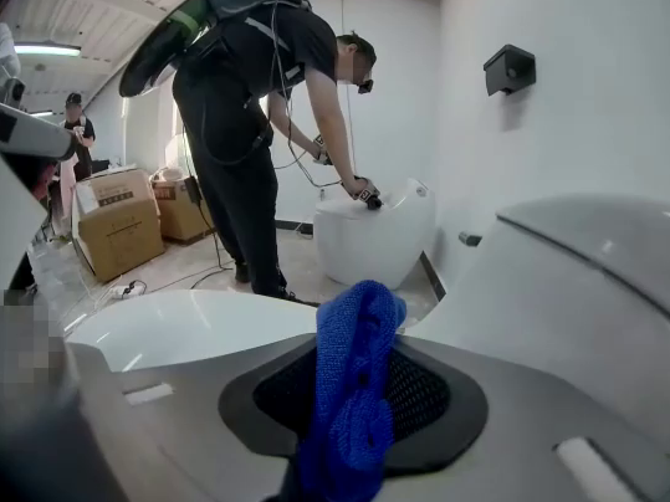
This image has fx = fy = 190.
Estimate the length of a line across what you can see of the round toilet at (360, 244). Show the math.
Physical size ~ 63.5 cm
Edges: (319, 255), (433, 225)
Apparent size = sqrt((433 - 319)**2 + (255 - 225)**2) = 118 px
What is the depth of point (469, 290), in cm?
19.6
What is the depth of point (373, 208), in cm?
86.6
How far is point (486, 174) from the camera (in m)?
0.65
